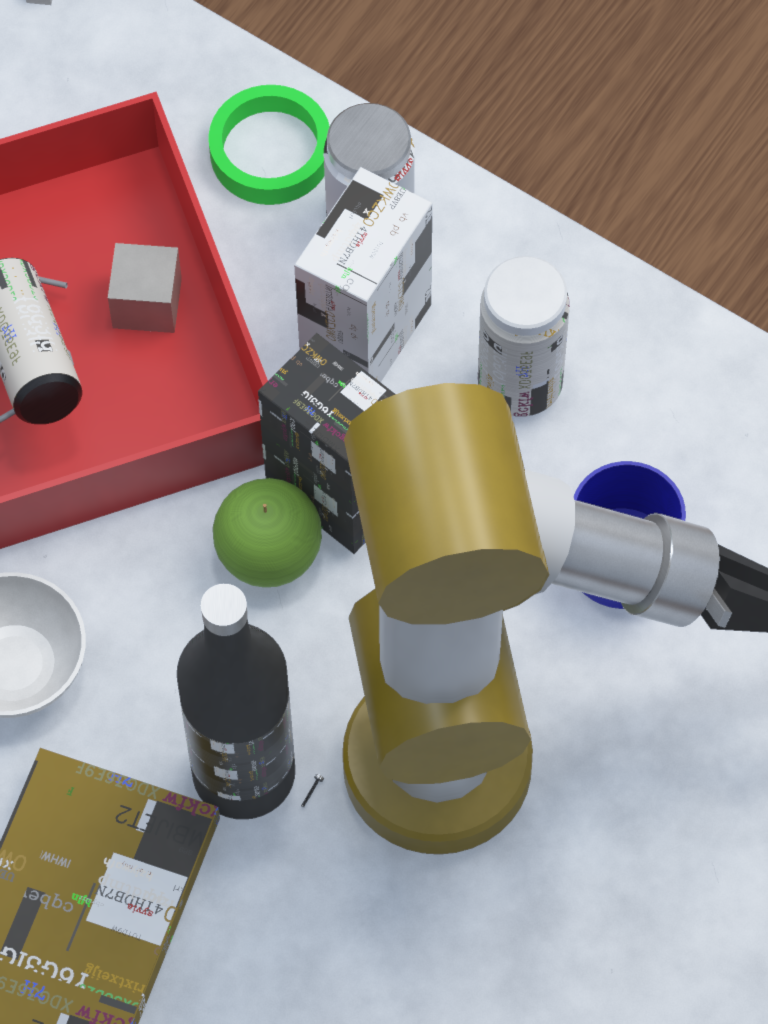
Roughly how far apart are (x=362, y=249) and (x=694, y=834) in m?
0.49

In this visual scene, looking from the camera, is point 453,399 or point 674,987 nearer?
point 453,399

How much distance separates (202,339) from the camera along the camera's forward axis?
2696mm

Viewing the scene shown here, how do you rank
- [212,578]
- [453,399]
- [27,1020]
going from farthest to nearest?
[212,578], [27,1020], [453,399]

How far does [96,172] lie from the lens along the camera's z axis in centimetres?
276.1

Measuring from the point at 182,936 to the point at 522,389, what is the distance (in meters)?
0.49

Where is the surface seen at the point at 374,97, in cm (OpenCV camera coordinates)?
(-1.0, -43.5, 364.1)

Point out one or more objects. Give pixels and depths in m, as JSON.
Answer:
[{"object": "bottle", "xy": [236, 710], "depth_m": 2.353}]

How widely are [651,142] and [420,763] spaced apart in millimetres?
1385

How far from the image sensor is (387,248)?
8.372 feet

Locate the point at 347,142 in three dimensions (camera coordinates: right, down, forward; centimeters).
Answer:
(-2.8, -28.0, 263.4)

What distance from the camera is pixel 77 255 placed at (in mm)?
2729

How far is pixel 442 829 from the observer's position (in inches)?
97.93

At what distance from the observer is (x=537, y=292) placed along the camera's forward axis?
100.39 inches

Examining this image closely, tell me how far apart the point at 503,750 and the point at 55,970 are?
361mm

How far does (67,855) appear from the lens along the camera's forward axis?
2492mm

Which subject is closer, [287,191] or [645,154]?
[287,191]

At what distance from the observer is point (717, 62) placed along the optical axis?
11.996 feet
